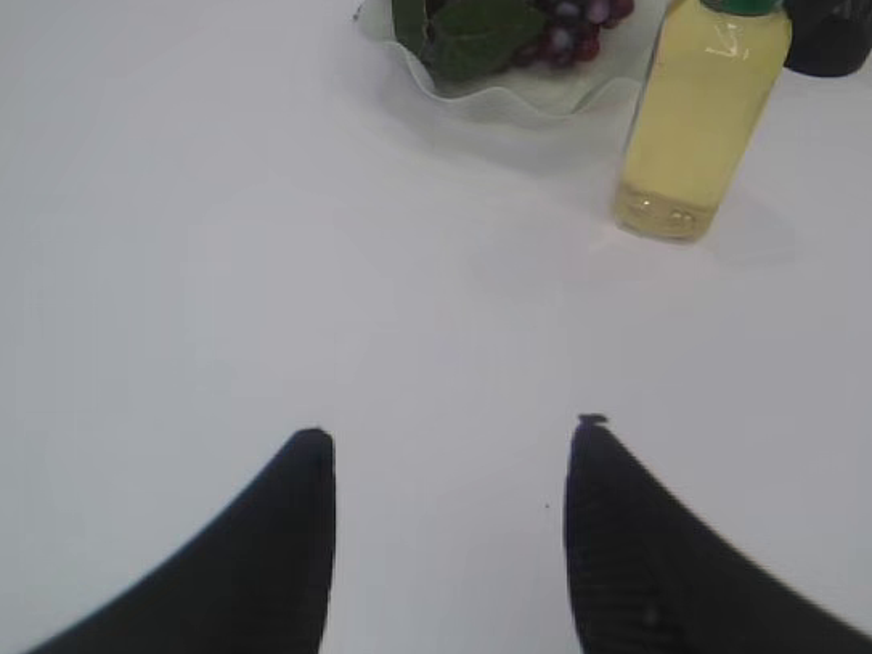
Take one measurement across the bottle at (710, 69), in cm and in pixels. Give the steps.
Real span ≈ 5.8 cm
Edge pixels: (654, 53), (771, 88)
Apparent span = √((771 - 654)² + (88 - 53)²) = 122 px
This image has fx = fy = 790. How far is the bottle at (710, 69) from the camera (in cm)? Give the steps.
Distance = focal length × real span / apparent span = 790 × 5.8 / 122 = 37.6 cm
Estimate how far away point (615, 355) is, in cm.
41.8
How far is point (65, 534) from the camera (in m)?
0.352
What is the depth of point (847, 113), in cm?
54.6
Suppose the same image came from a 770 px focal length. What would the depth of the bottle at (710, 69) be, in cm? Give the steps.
Distance = focal length × real span / apparent span = 770 × 5.8 / 122 = 36.6 cm
